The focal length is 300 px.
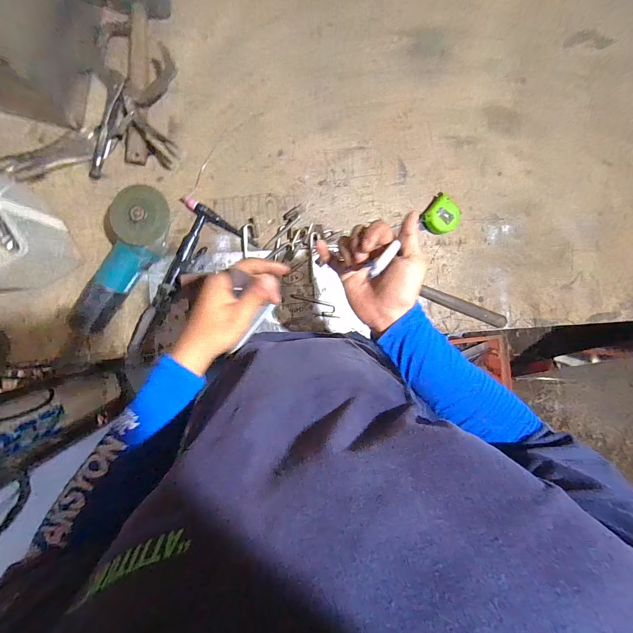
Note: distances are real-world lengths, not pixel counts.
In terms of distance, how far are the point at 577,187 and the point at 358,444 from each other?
73.3 cm

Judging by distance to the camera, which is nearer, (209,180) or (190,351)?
(190,351)

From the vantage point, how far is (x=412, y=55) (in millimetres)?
601

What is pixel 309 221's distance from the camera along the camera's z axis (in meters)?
0.619

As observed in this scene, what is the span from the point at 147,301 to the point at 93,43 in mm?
476

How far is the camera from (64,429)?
1.033 meters

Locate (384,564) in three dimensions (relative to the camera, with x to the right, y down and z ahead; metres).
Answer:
(0.033, 0.120, 0.146)

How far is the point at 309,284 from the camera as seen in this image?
628mm

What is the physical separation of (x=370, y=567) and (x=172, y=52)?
0.800 meters

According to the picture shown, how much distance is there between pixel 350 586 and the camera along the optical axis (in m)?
0.141

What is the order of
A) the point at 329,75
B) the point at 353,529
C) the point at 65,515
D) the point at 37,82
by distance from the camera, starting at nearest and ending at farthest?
the point at 353,529, the point at 65,515, the point at 37,82, the point at 329,75

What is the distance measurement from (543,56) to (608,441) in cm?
200.9

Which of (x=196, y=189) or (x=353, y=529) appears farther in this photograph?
(x=196, y=189)

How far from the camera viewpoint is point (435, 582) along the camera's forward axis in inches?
5.43

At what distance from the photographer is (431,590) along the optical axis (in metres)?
0.135

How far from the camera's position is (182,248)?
1.944 feet

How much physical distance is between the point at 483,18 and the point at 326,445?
833mm

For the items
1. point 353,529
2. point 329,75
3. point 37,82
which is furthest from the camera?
point 329,75

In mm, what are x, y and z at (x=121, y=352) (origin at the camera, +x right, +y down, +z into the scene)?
(-394, 72, 613)

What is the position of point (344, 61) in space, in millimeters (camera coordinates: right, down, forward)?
(55, -498, 593)

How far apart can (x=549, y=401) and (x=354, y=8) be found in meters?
1.901

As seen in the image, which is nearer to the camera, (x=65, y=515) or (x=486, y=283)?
(x=65, y=515)

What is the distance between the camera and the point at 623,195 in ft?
2.024
